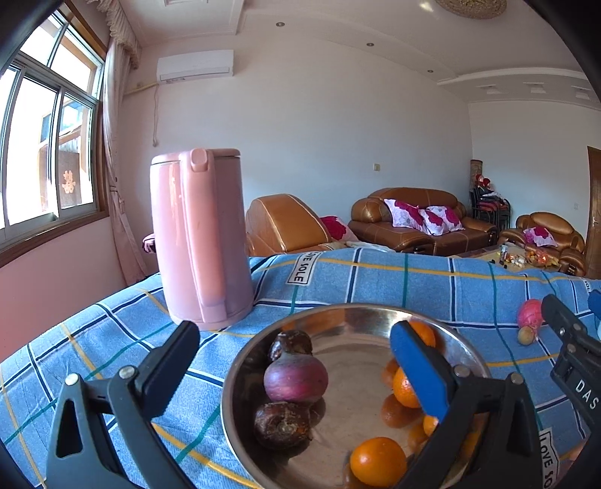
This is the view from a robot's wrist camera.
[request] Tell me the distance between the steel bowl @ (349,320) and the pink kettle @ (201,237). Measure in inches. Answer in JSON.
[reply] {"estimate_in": 7.4}
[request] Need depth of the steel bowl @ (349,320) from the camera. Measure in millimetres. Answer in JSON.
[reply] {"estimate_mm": 259}
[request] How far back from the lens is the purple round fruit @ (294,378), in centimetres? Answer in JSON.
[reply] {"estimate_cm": 15.6}
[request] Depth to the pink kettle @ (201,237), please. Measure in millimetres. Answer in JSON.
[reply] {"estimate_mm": 191}
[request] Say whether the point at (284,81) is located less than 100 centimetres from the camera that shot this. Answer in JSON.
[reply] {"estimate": false}
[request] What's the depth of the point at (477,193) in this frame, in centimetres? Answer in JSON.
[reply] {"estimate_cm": 283.8}
